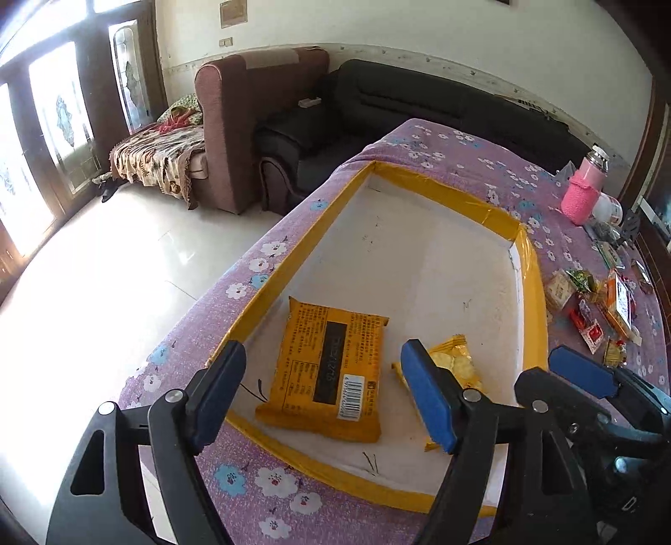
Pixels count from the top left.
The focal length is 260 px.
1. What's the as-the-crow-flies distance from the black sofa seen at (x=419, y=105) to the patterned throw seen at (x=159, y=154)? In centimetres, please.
165.1 centimeters.
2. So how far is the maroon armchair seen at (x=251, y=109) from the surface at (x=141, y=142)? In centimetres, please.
124.0 centimeters.
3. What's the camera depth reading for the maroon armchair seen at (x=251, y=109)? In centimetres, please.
105.9 centimeters.
